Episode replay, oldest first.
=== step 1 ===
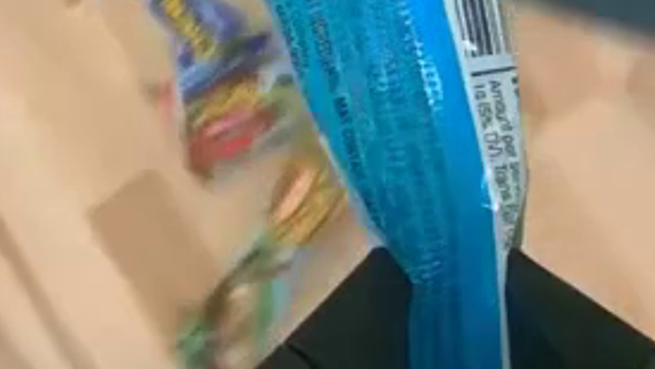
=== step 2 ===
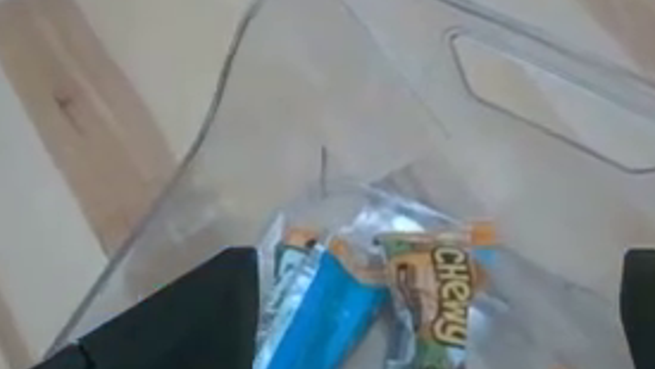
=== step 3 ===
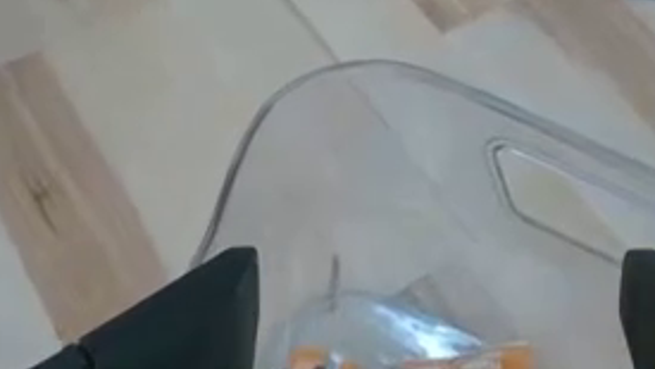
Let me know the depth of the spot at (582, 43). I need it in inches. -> 12.5
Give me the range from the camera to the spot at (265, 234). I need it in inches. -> 10.7
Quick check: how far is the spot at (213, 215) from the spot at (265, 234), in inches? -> 0.8
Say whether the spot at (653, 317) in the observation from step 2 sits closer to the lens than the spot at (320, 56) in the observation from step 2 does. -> yep
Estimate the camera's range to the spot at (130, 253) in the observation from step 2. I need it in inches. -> 11.2
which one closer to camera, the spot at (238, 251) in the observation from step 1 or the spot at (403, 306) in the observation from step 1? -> spot at (403, 306) in the observation from step 1
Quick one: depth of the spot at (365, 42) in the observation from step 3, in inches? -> 12.3
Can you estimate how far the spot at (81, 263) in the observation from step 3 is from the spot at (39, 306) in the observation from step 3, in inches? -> 0.7
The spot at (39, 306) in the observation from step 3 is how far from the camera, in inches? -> 10.1
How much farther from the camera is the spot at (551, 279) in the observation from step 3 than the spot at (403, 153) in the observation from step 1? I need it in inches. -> 6.9
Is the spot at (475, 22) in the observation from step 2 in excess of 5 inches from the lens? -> yep
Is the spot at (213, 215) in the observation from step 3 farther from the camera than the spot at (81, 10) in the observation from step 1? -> nope
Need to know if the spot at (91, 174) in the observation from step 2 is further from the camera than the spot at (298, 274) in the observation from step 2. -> yep
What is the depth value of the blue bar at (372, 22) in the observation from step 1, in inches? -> 3.6
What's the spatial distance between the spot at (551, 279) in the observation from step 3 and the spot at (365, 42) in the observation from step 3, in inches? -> 4.7
